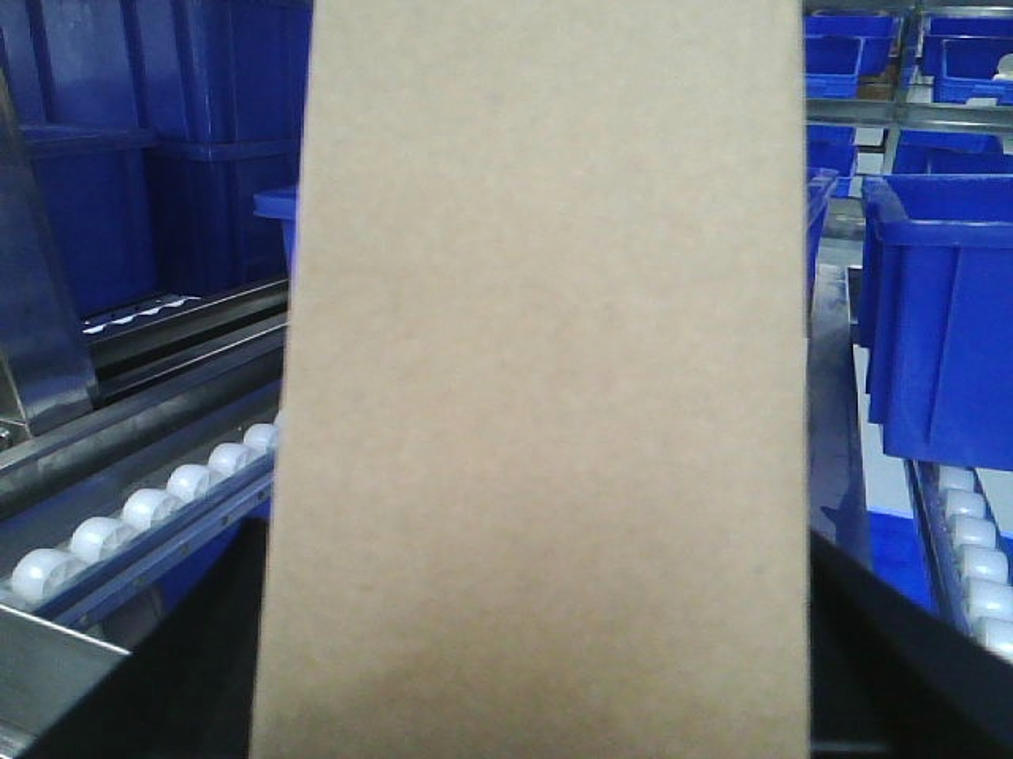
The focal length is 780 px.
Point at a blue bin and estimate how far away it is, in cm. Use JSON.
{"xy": [942, 317], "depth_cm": 49.3}
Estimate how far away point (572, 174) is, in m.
0.082
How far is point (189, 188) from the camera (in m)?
0.787
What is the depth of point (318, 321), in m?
0.083
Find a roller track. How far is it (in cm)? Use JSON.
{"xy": [144, 530], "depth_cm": 46.4}
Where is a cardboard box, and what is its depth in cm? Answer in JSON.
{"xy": [546, 381], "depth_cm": 8.2}
